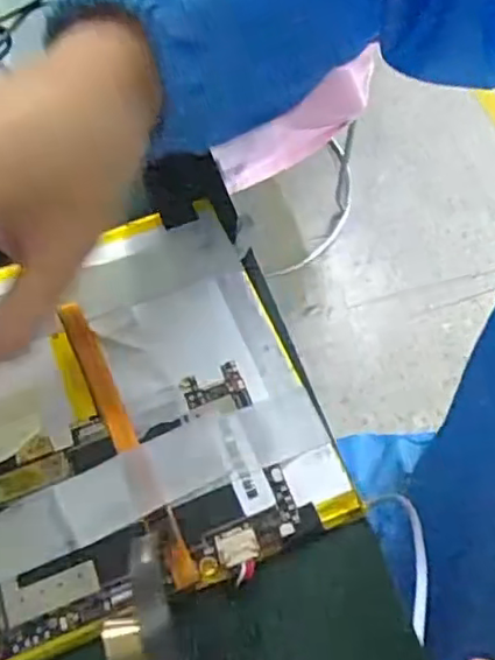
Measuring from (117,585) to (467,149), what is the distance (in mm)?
1126

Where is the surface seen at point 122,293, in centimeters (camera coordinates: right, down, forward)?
(-4.4, -1.3, 25.2)

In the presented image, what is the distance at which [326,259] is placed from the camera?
1136mm

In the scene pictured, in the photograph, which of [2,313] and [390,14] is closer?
[2,313]

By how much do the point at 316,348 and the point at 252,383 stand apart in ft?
2.633

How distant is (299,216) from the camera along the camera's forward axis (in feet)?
3.826

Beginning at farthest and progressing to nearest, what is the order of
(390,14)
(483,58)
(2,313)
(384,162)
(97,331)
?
(384,162)
(483,58)
(390,14)
(97,331)
(2,313)

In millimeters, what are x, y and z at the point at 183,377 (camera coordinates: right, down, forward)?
(-21, 15, 240)

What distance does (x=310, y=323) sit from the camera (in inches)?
41.58

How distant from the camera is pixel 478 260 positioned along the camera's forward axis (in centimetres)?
109.6

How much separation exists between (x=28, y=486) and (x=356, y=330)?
2.857 feet

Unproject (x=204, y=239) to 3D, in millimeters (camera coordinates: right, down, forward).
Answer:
(-16, -34, 264)

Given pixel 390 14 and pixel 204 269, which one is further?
pixel 390 14

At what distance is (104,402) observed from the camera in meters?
0.233

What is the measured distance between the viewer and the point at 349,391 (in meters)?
1.017

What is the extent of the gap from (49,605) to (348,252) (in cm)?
98.7

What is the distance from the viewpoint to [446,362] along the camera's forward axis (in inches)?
40.52

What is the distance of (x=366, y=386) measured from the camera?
3.344 ft

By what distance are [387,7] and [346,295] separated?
0.807 meters

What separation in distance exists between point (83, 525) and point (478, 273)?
96.8 cm

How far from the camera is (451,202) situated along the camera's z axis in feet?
3.888

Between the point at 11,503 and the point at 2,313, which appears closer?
the point at 2,313

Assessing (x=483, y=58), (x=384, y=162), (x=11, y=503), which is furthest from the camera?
(x=384, y=162)
